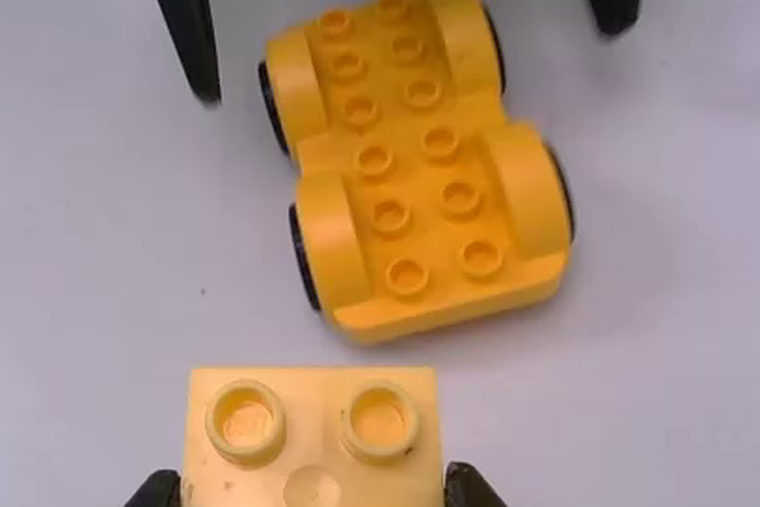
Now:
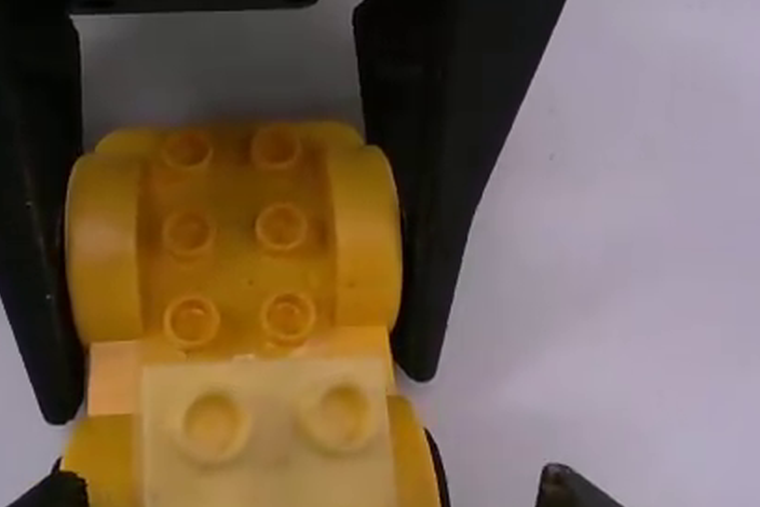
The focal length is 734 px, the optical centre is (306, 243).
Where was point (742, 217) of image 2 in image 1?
out of view
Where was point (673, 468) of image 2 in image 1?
[755, 297]
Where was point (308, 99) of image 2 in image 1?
hidden
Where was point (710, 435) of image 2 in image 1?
out of view
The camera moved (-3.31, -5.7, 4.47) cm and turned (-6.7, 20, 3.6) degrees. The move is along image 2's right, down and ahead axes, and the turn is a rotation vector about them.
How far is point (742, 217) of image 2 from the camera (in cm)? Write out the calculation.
Same point in image 1: out of view, so can't triangulate
Depth by eye: about 16.5 cm
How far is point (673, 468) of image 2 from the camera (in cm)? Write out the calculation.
Same point in image 1: (755, 297)
Lens distortion: small
Without the rotation = (755, 297) rotated by (6.7, -20, -3.6) degrees = (454, 192)
Disparity in y = 192 - 468 = -276 px
Pixels from centre = 192 - 243 = -51 px
Depth = (focal length * move down - pixels from centre * move ahead) / disparity = (734 * (-5.7) - (-51) * 4.47) / (-276) = (-4183.8 - (-227.97)) / (-276) = -3955.83 / (-276) = 14.3 cm
